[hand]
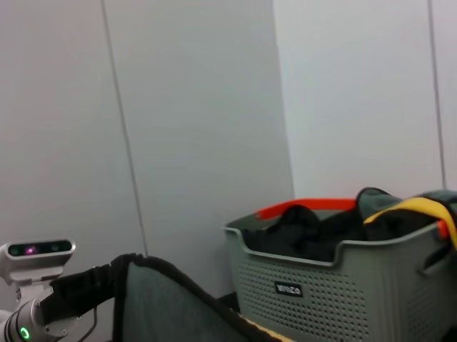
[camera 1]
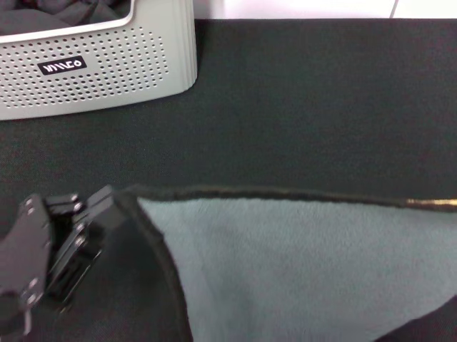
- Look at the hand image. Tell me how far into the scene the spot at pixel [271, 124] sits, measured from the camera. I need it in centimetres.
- Approximately 102.9 cm
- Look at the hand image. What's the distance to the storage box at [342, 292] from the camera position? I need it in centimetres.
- Approximately 61.7 cm
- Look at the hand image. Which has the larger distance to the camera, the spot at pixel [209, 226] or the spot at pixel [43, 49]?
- The spot at pixel [209, 226]
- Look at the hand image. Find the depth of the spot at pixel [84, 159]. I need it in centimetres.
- Approximately 81.6 cm
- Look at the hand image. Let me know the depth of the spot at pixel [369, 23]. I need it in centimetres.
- Approximately 81.5 cm
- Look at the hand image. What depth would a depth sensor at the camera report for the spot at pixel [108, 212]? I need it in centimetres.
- Approximately 84.1 cm
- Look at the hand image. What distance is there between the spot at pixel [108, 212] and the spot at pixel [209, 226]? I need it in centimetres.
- Approximately 22.3 cm
